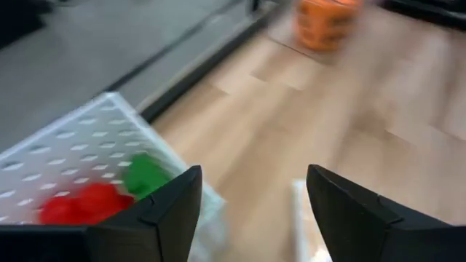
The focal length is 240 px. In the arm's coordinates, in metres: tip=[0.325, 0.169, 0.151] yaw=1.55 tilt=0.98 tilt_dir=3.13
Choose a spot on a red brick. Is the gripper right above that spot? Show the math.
Red brick: pixel (76, 204)
Where the gripper would land: (249, 246)
Gap right in the image ≈ -0.158 m
Gap up in the image ≈ 0.024 m
Image right, in the arm's axes = (cos(yaw), sin(yaw)) = (cos(1.55), sin(1.55)) = (0.021, 1.000)
Image up, in the arm's axes = (-sin(yaw), cos(yaw)) = (-1.000, 0.021)
Move = gap right × image right + gap up × image up = -0.158 × (0.021, 1.000) + 0.024 × (-1.000, 0.021) = (-0.027, -0.157) m
Goal = tip + move = (0.325, 0.169) + (-0.027, -0.157) = (0.298, 0.012) m
Length of the move = √((-0.027)² + (-0.157)²) = 0.159 m
Lined up (within 0.02 m)? 0.159 ≥ 0.02, so no
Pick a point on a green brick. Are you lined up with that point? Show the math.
Green brick: pixel (145, 175)
Where the gripper would land: (249, 246)
Gap right in the image ≈ -0.109 m
Gap up in the image ≈ 0.064 m
Image right, in the arm's axes = (cos(yaw), sin(yaw)) = (cos(1.55), sin(1.55)) = (0.021, 1.000)
Image up, in the arm's axes = (-sin(yaw), cos(yaw)) = (-1.000, 0.021)
Move = gap right × image right + gap up × image up = -0.109 × (0.021, 1.000) + 0.064 × (-1.000, 0.021) = (-0.066, -0.108) m
Goal = tip + move = (0.325, 0.169) + (-0.066, -0.108) = (0.259, 0.061) m
Length of the move = √((-0.066)² + (-0.108)²) = 0.127 m
Lined up (within 0.02 m)? 0.127 ≥ 0.02, so no
